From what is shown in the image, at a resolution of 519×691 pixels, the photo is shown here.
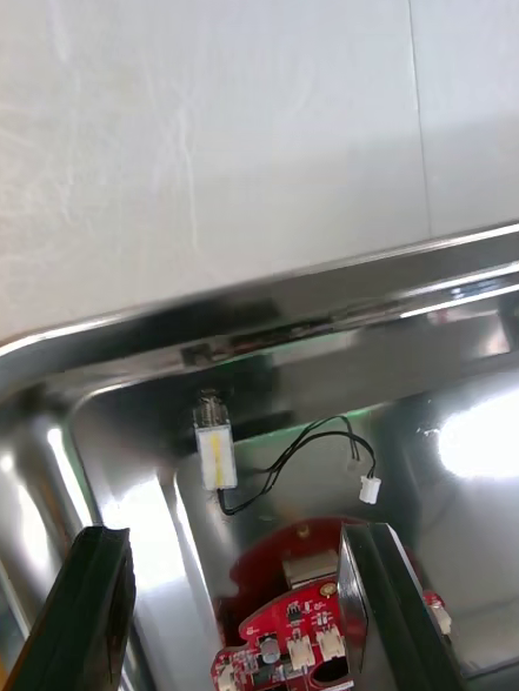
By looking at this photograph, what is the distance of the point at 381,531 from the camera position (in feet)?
0.323

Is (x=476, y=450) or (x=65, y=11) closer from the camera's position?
(x=65, y=11)

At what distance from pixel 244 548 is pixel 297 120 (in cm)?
14.6

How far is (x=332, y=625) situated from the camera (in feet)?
0.562

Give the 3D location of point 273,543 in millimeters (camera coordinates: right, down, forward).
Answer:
(5, 73, 174)

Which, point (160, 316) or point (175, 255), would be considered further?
point (175, 255)

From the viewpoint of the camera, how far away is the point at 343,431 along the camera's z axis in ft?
0.542

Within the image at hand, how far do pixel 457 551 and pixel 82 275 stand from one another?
17.8cm

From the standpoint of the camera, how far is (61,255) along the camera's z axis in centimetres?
13.2

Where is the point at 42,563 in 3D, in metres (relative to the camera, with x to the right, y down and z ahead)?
(-0.066, 0.067, 0.141)

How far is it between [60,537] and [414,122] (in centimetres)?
17.0

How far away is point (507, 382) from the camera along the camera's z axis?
6.81 inches

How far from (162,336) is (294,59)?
0.088m

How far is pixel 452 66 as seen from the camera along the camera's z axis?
0.449 ft

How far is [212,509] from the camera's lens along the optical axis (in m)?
0.164

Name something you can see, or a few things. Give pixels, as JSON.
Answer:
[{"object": "thin black cable", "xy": [326, 434]}]

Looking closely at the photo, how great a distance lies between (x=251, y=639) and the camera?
0.543 ft
